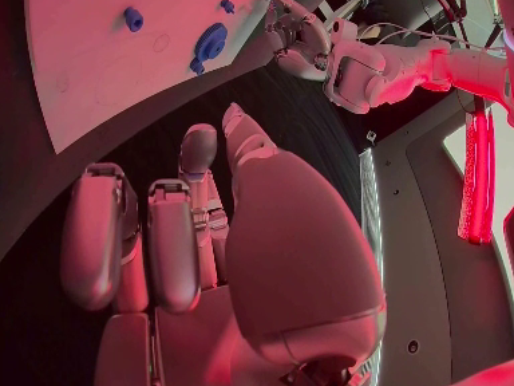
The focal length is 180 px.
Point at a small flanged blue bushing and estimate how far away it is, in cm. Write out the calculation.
Pixel: (210, 44)
Opposite edges: (190, 65), (225, 28)
Apparent size = sqrt((225 - 190)^2 + (65 - 28)^2) = 51 px
Real size ≈ 7.5 cm
Depth = focal length * real size / apparent size = 180 * 7.5 / 51 = 26.5 cm
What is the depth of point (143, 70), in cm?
19.2
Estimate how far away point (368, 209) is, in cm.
223.2
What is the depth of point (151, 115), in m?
0.317
